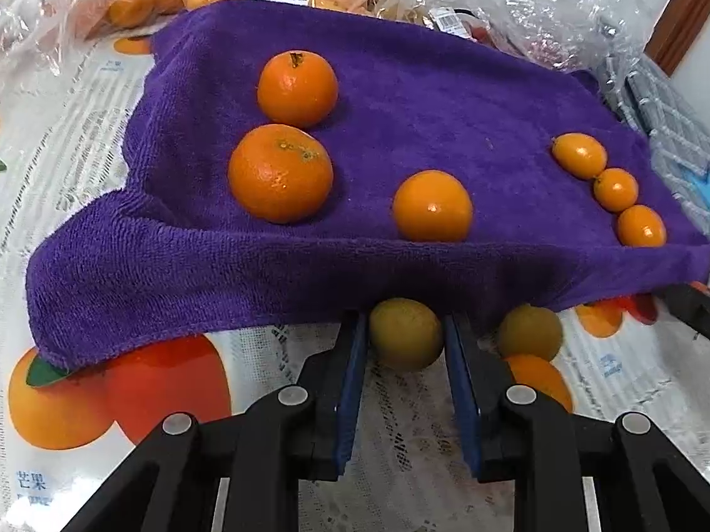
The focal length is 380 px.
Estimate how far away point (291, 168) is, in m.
0.133
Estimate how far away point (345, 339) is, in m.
0.101
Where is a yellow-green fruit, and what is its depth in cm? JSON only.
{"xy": [405, 333], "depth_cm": 11.1}
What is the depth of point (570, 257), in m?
0.147
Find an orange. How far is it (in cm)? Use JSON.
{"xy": [280, 172], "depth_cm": 13.1}
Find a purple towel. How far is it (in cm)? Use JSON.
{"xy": [162, 257], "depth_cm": 9.0}
